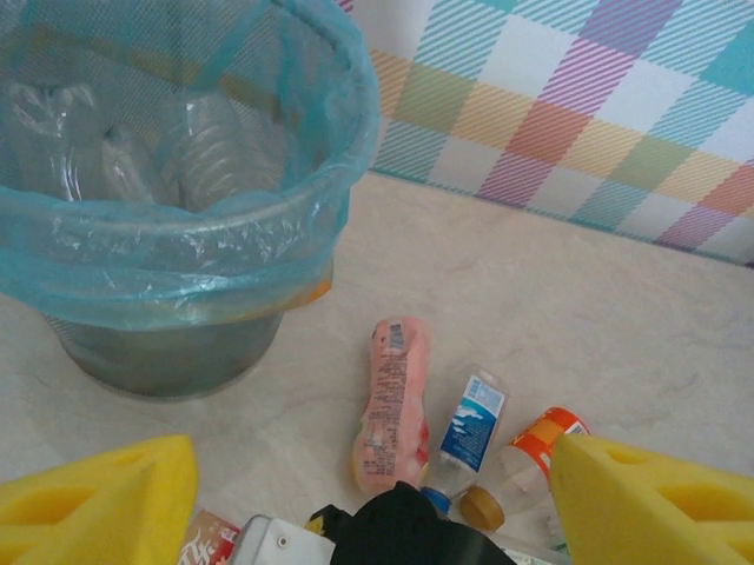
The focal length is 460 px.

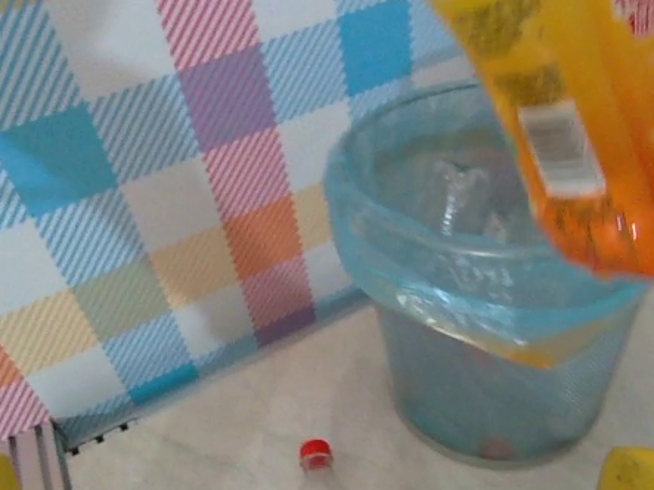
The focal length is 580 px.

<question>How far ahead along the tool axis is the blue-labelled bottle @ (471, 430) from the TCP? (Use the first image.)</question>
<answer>26.7 centimeters</answer>
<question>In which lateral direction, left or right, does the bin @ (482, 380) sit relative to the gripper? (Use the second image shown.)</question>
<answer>Right</answer>
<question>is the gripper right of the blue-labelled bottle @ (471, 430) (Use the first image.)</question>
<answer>No</answer>
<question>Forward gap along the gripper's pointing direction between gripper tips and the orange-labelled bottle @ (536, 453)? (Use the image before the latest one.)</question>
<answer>26.0 centimeters</answer>
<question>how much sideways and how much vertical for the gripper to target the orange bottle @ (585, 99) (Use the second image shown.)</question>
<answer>7.9 centimeters to the right and 4.2 centimeters up</answer>
